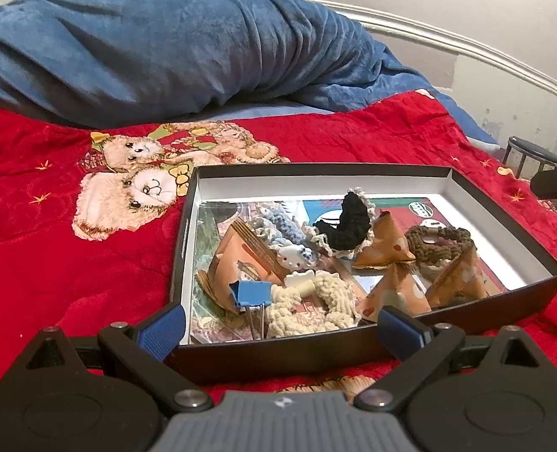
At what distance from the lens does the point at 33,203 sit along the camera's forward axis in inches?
11.44

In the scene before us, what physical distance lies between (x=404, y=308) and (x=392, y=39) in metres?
1.237

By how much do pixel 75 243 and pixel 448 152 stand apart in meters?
0.594

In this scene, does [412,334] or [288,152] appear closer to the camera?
[412,334]

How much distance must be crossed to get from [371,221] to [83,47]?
22.14 inches

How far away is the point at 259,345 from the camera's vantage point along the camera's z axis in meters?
0.152

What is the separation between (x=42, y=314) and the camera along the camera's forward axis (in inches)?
6.94

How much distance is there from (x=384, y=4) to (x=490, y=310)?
1.252m

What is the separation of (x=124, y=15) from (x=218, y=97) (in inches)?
10.92

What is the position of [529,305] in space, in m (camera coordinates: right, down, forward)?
(0.208, 0.065, 0.196)

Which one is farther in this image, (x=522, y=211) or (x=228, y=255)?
(x=522, y=211)

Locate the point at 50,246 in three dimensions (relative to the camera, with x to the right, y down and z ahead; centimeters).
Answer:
(-21.3, 1.8, 24.0)

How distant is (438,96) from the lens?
0.707 meters

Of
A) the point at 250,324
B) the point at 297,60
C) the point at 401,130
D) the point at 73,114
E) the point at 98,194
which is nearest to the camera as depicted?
the point at 250,324

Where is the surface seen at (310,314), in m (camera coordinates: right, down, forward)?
(0.021, 0.057, 0.198)

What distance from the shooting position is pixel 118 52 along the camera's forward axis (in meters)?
0.456

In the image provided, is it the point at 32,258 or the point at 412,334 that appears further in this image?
the point at 32,258

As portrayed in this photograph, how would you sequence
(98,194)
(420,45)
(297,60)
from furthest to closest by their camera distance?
(420,45), (297,60), (98,194)

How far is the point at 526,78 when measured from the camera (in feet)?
3.681

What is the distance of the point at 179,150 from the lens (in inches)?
17.72

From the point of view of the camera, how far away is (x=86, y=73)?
17.33 inches

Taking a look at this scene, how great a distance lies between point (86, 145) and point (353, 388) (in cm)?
50.2

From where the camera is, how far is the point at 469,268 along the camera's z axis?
0.625ft
